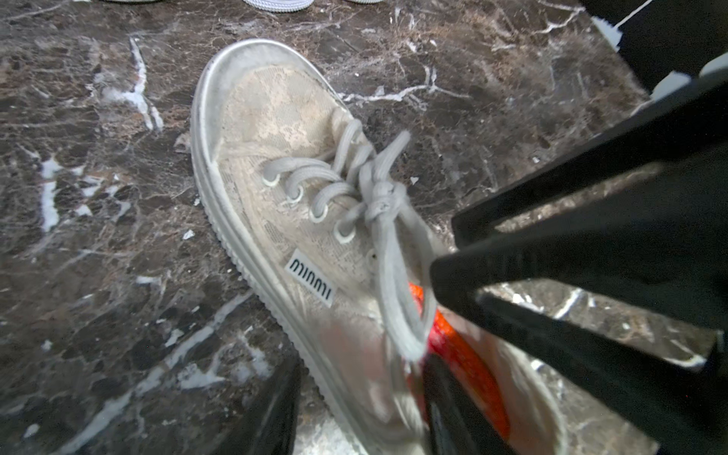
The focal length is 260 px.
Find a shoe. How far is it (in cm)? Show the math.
Location: (299, 258)
Edge pixels: (224, 49), (423, 355)
Apparent span = sqrt((423 - 224)^2 + (355 - 49)^2) = 365 px
Actual span ≈ 16.2 cm
Distance from the camera = focal length * actual span / apparent span = 260 * 16.2 / 365 = 11.5 cm
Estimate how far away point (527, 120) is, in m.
0.279
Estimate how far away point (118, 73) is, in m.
0.165
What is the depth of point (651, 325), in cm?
23.6
